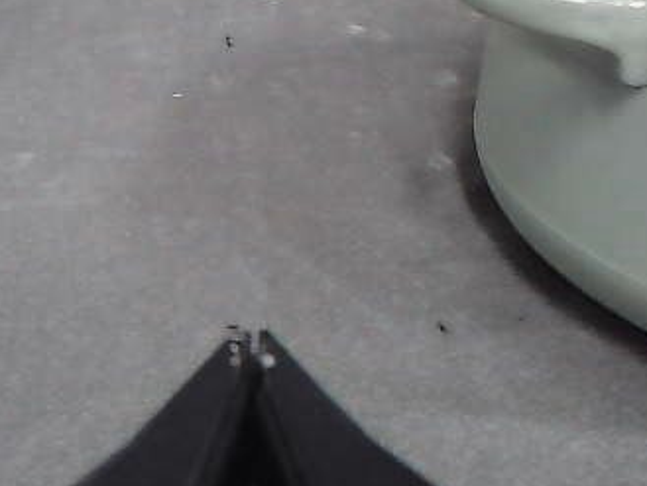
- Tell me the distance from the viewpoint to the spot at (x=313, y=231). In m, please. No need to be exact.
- Roughly 0.36m
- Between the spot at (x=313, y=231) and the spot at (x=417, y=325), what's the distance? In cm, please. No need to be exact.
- Roughly 7cm
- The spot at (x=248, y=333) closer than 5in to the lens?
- No
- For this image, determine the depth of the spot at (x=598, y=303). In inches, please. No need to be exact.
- Roughly 13in
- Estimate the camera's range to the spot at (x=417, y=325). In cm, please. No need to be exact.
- Roughly 32cm
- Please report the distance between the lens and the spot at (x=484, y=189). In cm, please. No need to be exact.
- Roughly 39cm
